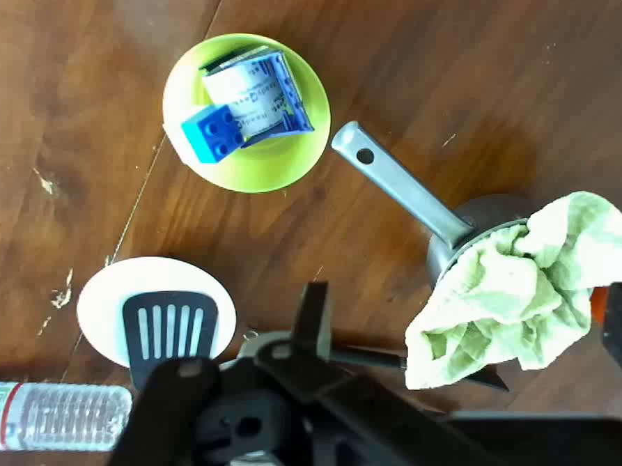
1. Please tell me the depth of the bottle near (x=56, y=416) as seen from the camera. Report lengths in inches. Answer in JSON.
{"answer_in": 19.4}
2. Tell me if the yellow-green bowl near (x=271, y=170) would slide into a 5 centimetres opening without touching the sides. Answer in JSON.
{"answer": false}
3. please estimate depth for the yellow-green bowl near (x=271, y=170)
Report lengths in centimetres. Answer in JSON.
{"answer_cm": 40.9}
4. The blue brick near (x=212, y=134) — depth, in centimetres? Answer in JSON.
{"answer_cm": 35.8}
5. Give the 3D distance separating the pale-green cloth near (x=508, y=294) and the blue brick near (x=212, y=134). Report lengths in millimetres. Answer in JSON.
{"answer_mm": 255}
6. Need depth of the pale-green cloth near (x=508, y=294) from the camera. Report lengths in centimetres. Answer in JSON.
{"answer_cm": 40.9}
